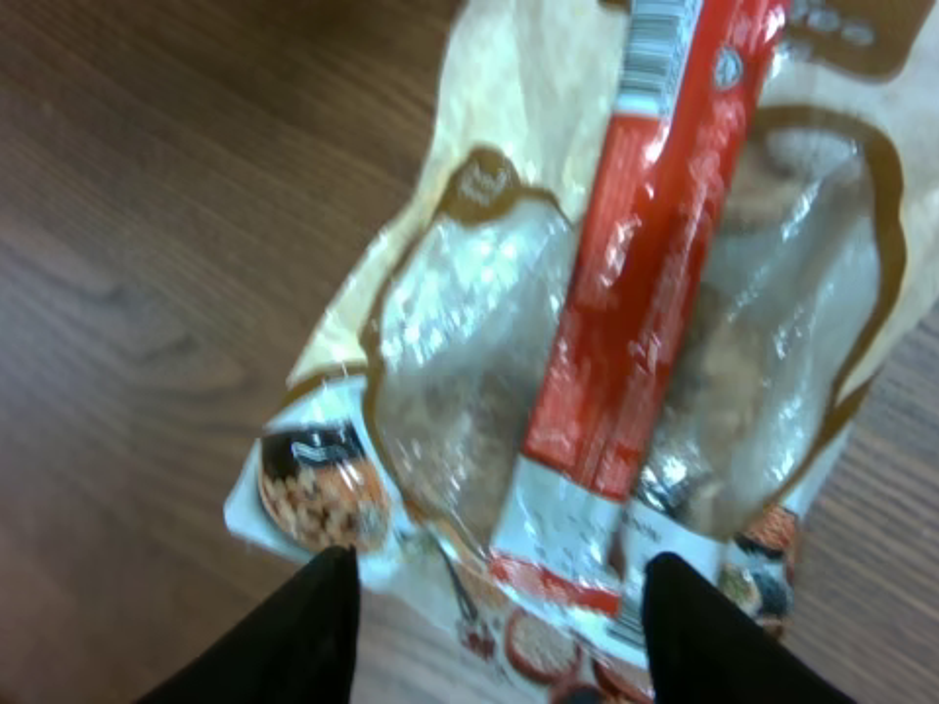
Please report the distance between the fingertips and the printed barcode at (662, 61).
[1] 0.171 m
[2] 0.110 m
2
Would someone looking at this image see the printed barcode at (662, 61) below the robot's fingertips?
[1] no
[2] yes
1
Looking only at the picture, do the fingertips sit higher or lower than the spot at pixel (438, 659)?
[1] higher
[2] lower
1
